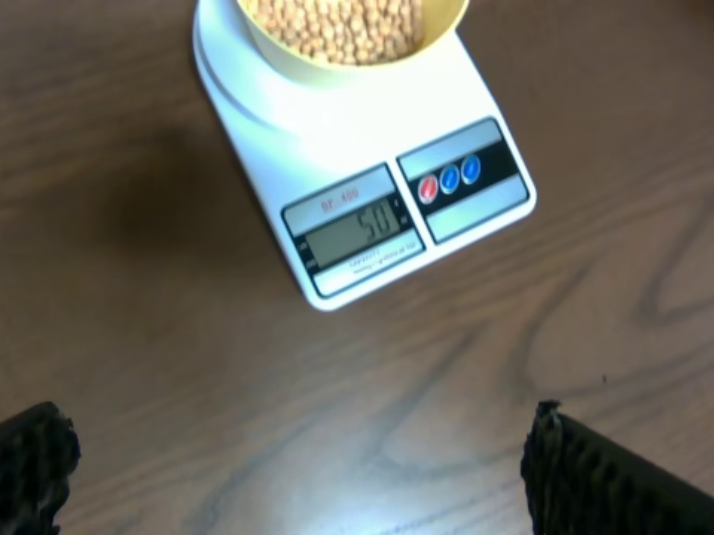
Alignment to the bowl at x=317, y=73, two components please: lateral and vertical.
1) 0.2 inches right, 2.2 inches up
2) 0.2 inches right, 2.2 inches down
1
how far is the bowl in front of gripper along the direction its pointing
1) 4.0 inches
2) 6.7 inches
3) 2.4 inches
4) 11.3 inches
2
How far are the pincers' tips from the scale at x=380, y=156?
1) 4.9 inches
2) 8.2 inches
2
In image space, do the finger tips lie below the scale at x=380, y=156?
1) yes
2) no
1
